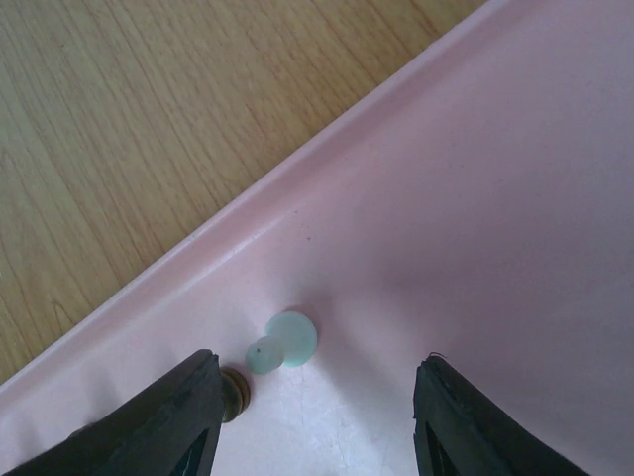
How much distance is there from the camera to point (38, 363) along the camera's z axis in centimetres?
14.3

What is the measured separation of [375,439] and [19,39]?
20.1cm

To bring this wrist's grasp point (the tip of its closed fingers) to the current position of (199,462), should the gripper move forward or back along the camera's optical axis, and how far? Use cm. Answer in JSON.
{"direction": "back", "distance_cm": 1.7}

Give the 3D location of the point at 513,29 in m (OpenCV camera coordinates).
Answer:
(0.045, -0.047, 0.087)

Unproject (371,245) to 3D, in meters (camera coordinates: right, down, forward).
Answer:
(0.015, 0.002, 0.105)

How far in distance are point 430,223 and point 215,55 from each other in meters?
0.086

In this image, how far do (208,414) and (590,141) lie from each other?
0.103m

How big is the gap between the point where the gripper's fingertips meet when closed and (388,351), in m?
0.020

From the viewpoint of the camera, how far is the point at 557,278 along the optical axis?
8.9 centimetres

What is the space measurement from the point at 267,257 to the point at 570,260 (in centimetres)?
7.8

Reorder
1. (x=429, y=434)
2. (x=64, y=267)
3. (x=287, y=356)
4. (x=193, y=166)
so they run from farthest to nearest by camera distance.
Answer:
(x=64, y=267) > (x=193, y=166) > (x=287, y=356) > (x=429, y=434)

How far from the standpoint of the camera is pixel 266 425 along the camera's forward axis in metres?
0.119

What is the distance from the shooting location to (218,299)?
0.123 meters

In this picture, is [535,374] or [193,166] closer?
[535,374]

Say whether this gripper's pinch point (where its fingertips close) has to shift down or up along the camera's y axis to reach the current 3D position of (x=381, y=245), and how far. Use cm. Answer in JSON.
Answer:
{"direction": "up", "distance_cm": 3.2}

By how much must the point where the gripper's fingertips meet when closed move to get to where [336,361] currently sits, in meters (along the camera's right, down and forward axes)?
(0.004, 0.001, 0.014)

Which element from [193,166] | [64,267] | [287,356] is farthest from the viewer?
[64,267]

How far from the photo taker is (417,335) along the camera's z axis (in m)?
0.101

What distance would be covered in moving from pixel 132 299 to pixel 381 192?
88 millimetres

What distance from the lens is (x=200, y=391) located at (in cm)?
7.6

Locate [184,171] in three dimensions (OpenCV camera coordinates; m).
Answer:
(-0.045, -0.022, 0.130)

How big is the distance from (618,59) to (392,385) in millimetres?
93

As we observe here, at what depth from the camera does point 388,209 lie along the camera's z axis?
0.337 ft

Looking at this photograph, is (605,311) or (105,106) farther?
(105,106)

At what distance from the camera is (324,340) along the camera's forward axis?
0.364ft

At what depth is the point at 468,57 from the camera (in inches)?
3.52
